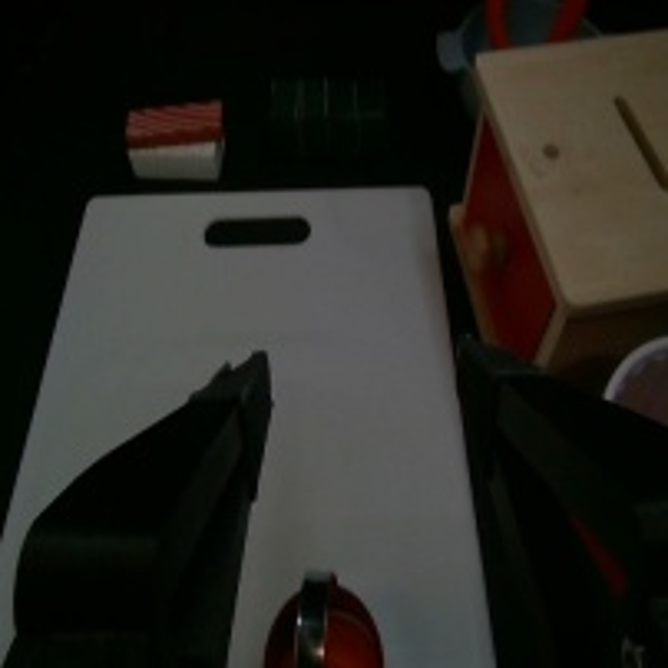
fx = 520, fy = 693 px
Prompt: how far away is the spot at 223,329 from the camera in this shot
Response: 0.343m

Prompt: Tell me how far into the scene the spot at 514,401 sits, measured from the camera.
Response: 0.108m

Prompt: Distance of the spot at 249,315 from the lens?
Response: 0.348m

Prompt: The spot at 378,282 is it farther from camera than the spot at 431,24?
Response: no

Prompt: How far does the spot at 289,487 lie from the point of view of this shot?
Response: 0.294m

